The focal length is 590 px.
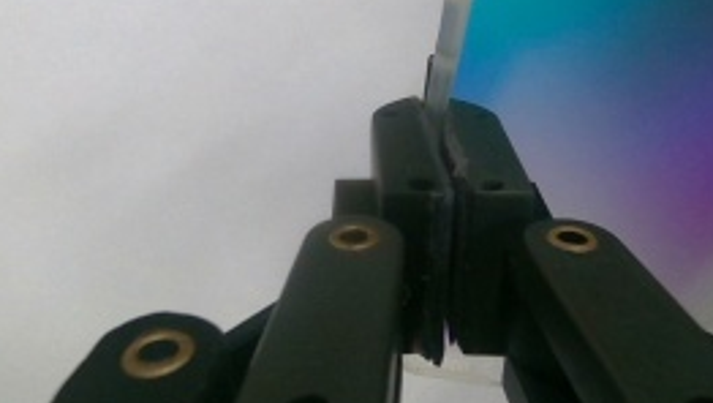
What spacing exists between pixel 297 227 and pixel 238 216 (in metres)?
0.03

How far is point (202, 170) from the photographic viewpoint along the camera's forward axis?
0.28m

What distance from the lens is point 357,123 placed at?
31.6 cm

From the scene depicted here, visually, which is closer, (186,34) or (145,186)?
(145,186)

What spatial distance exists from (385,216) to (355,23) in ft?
0.95

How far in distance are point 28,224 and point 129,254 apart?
44mm

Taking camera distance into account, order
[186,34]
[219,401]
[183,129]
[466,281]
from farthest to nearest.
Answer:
[186,34], [183,129], [466,281], [219,401]

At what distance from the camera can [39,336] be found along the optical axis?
0.766 feet

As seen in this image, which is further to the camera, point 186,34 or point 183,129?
point 186,34

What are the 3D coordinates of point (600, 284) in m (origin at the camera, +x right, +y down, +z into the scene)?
(0.029, 0.010, 0.069)

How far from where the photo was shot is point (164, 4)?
0.34 metres

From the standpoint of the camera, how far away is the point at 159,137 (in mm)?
291

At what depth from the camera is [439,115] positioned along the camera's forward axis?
0.12 metres

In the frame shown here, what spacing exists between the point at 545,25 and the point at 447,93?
2.3cm

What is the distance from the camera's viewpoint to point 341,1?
14.33 inches

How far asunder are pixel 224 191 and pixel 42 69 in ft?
0.37

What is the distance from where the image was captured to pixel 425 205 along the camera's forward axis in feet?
0.29

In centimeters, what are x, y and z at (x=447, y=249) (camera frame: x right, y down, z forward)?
(1.4, 0.7, 9.0)

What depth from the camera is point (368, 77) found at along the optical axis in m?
0.34

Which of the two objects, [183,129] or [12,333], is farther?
[183,129]

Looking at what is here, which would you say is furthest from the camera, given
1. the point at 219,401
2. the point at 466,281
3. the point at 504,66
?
the point at 504,66

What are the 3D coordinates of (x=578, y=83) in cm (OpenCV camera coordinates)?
(4.7, -2.5, 12.3)

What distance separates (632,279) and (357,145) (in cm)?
24.4
